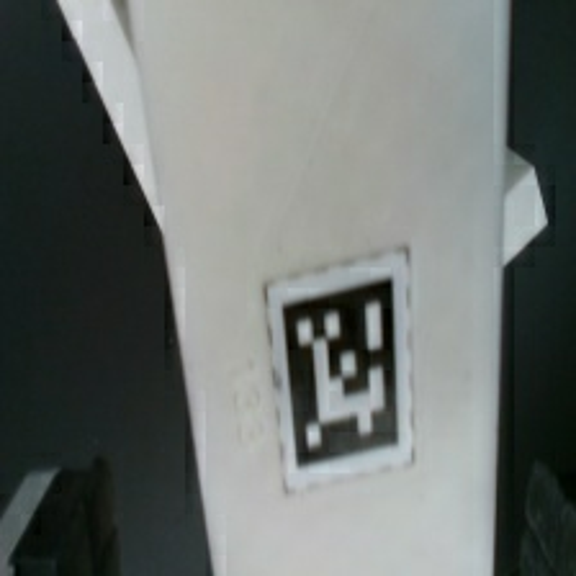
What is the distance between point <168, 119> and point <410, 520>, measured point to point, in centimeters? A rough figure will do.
about 6 cm
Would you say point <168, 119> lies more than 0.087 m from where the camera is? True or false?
false
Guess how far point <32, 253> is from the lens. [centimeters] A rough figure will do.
about 24 cm
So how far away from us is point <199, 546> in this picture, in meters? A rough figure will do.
about 0.29 m
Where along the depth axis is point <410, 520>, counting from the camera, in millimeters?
about 81 mm
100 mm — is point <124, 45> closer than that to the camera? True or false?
false
